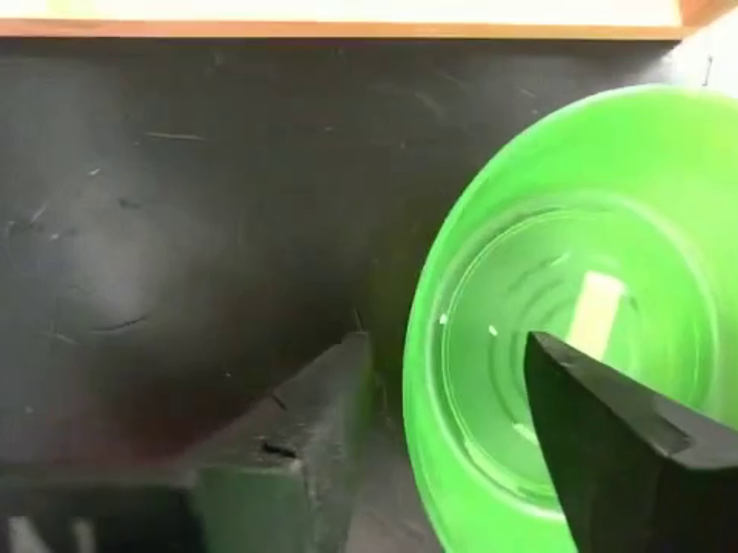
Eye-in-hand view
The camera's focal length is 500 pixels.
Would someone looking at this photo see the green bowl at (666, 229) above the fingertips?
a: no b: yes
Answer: b
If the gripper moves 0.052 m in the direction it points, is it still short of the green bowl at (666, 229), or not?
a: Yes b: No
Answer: b
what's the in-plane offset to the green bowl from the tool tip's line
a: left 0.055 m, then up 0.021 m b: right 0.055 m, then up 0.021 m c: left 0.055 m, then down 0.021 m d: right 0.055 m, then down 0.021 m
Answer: b
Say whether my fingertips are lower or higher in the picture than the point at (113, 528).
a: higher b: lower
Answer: a
